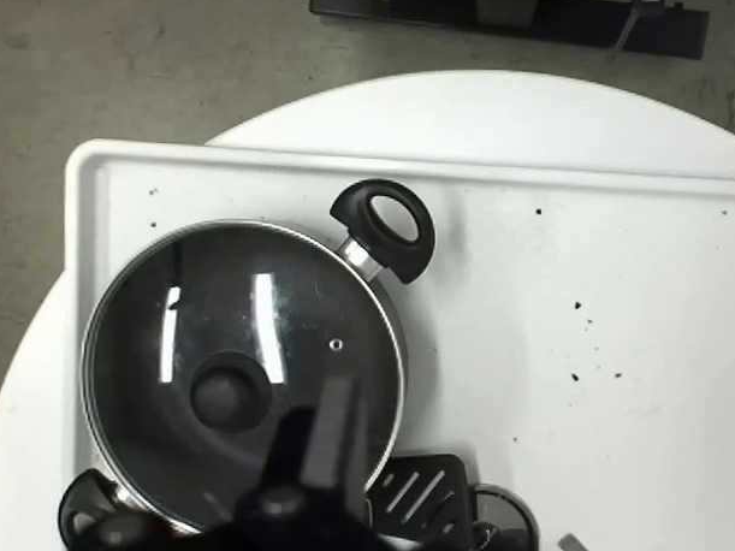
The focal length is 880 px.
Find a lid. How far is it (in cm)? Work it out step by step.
Location: (239, 318)
Endpoints: (91, 423), (378, 300)
Size in pixels = sqrt((378 - 91)^2 + (423 - 300)^2) = 312 px
Real size ≈ 23.8 cm
Depth = focal length * real size / size in pixels = 880 * 23.8 / 312 = 67.1 cm
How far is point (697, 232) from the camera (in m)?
0.712
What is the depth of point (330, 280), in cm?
70.9
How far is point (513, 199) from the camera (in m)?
0.722
